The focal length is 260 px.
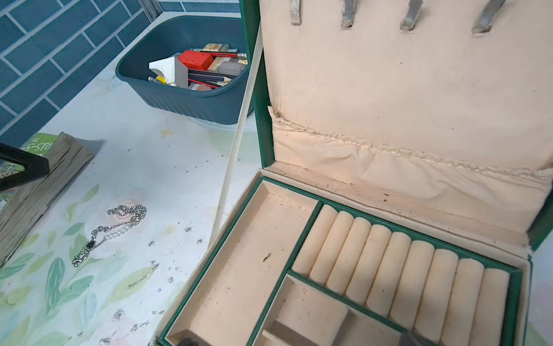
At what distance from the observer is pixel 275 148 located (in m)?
0.270

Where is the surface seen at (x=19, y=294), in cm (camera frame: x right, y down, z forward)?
(-31.2, 13.9, 32.1)

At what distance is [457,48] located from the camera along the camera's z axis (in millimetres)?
165

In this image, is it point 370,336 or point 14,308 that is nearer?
point 370,336

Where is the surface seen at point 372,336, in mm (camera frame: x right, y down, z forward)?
(69, 109, 170)

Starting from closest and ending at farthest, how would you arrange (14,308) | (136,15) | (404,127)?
(404,127) < (14,308) < (136,15)

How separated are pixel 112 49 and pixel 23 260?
51.8 cm

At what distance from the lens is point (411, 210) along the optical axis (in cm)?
20.7

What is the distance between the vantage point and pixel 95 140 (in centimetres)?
46.6

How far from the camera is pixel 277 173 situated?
0.851 ft

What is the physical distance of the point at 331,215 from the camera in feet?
0.719

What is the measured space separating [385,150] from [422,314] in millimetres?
118

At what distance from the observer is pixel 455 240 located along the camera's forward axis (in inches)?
7.16

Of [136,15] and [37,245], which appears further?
[136,15]

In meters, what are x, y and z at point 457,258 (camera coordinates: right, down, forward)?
(0.135, 0.059, 0.179)

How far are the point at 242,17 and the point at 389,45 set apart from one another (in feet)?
0.364

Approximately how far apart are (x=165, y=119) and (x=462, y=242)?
44.2 cm

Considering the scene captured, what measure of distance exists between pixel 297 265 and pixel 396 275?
0.245 feet

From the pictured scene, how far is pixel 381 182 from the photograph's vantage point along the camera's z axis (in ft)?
0.721

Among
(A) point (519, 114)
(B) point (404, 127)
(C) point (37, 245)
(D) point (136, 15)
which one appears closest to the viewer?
(A) point (519, 114)

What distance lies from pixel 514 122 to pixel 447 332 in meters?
0.136

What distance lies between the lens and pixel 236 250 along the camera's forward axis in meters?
0.233

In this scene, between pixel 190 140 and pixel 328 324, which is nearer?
pixel 328 324
